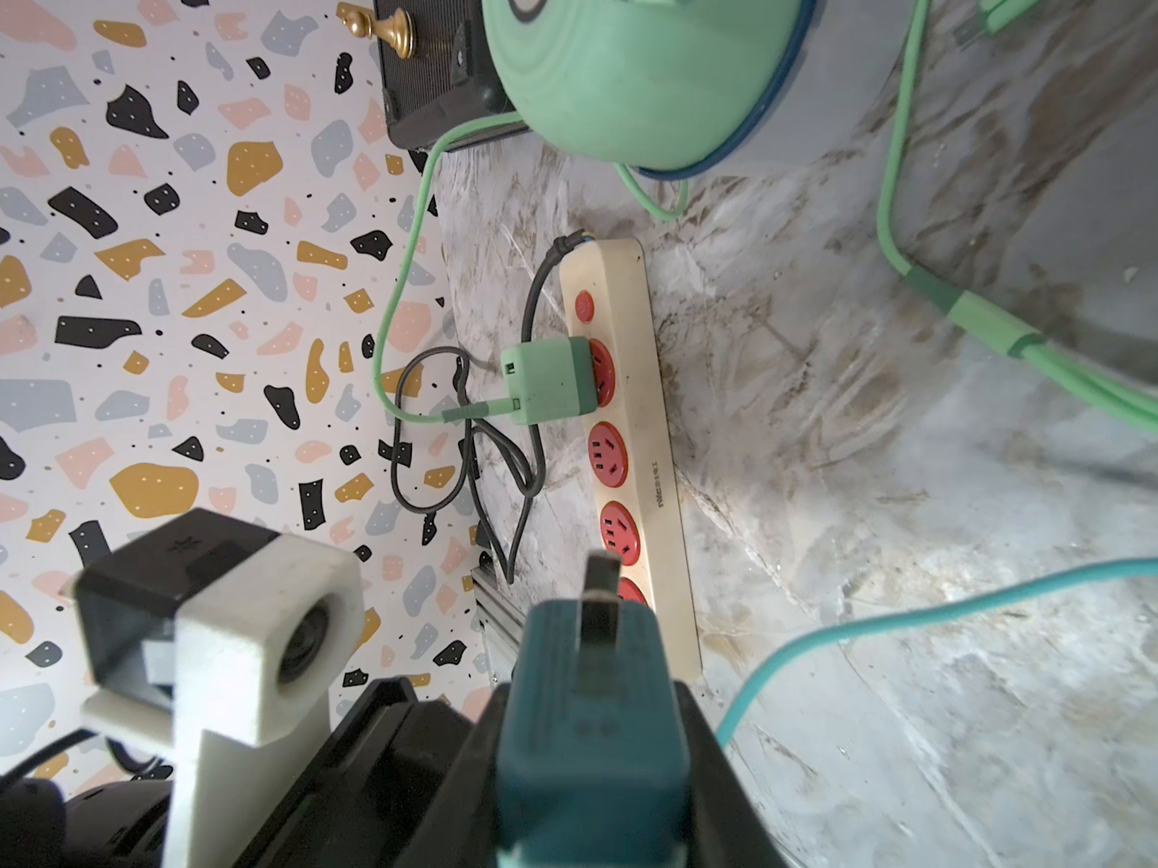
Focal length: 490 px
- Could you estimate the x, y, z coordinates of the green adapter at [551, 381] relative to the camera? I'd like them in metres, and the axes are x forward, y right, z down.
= (0.257, -0.022, -0.024)
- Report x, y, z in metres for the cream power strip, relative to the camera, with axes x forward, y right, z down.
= (0.256, 0.006, -0.073)
